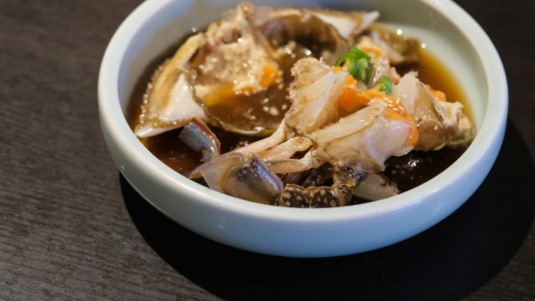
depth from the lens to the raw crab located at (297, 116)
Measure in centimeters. 40.6 centimeters
